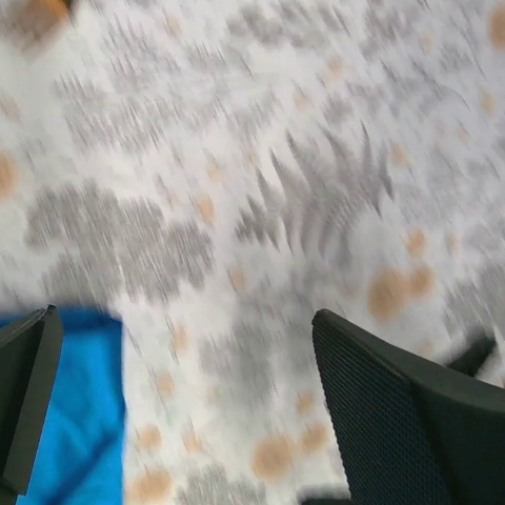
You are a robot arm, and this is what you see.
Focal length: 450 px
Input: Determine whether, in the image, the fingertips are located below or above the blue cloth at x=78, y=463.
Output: above
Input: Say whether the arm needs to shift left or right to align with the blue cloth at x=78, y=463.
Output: left
